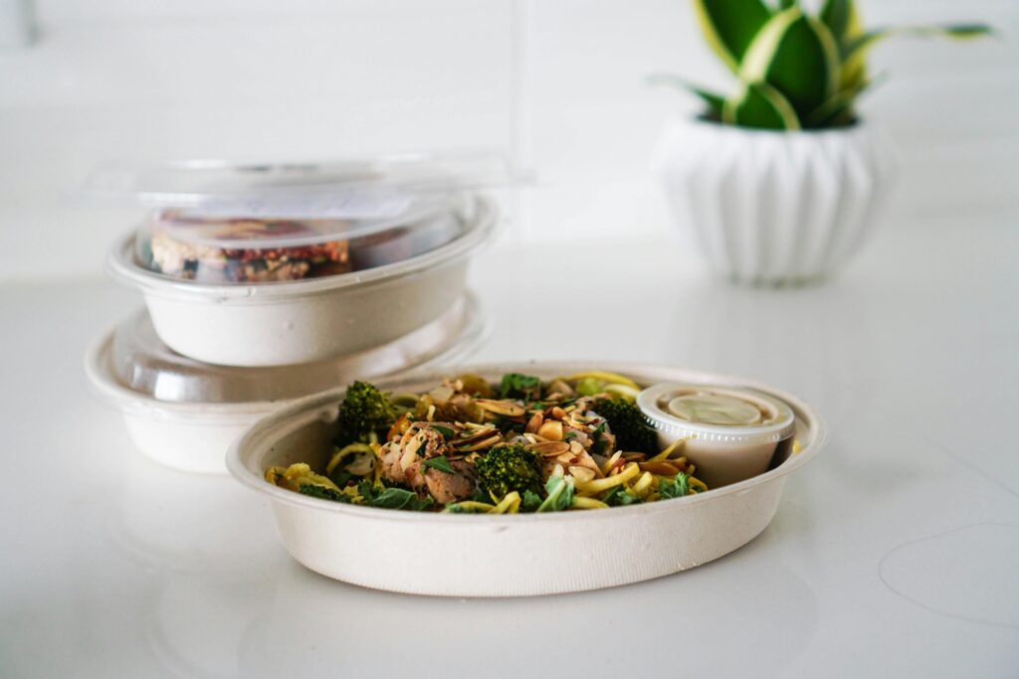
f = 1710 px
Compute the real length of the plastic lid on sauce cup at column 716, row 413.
66 mm.
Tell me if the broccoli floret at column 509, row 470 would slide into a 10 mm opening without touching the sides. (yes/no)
No.
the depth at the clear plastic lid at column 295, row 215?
788 mm.
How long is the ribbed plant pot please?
131 mm.
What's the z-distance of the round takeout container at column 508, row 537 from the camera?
636 mm.
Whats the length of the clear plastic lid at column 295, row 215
201 mm.
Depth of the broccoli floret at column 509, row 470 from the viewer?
661 mm.
